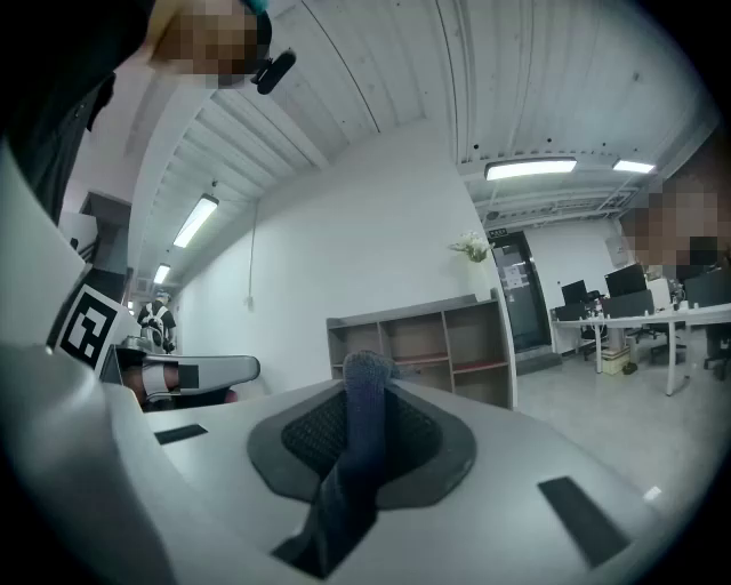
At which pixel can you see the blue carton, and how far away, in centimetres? I don't see a blue carton.
The shelf — depth in centimetres? 82.3 centimeters
Give me the depth of the spot at pixel 252,315. Use centimetres. 136.0 centimeters
Need depth of the spot at pixel 507,247 from the camera. Use centimetres. 284.1 centimeters
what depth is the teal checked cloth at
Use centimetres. No teal checked cloth in view, so I can't say.
